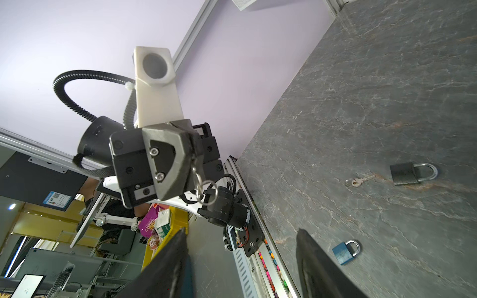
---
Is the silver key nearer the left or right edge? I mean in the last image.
Right

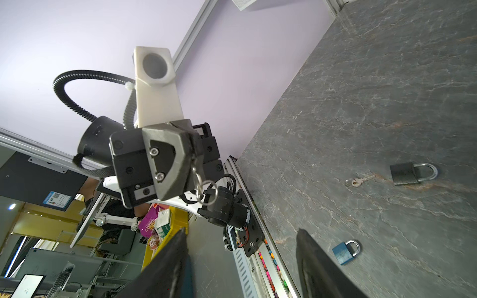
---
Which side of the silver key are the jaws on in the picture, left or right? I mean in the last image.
Left

